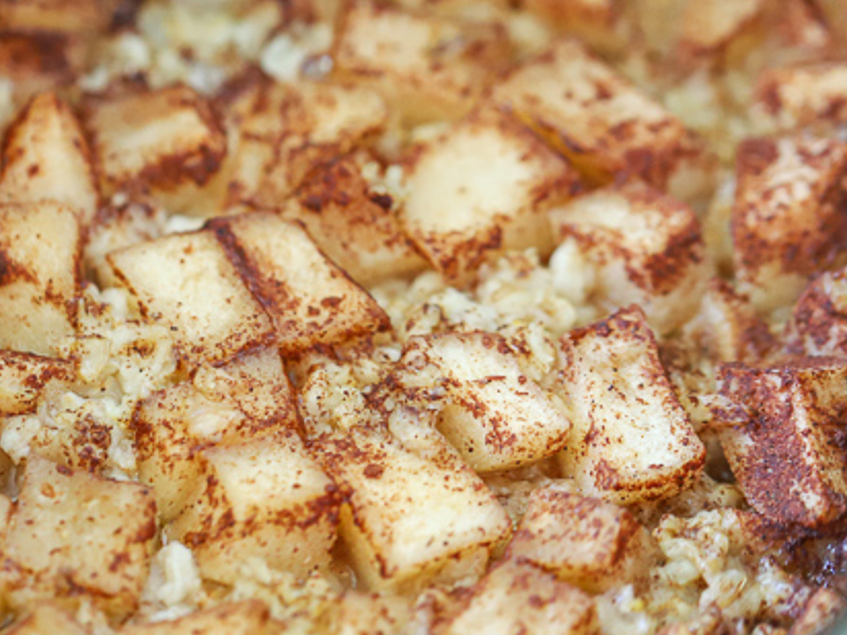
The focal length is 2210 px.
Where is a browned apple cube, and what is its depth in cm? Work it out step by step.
Pixel: (603, 122)
Edge pixels: (514, 70), (702, 177)
Span in the image = sqrt((702 - 514)^2 + (177 - 70)^2) = 216 px
Real span ≈ 2.5 cm
Depth = focal length * real span / span in the image = 2210 * 2.5 / 216 = 25.6 cm
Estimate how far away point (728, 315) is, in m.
0.24
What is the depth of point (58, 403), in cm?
23.2
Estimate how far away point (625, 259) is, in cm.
24.4
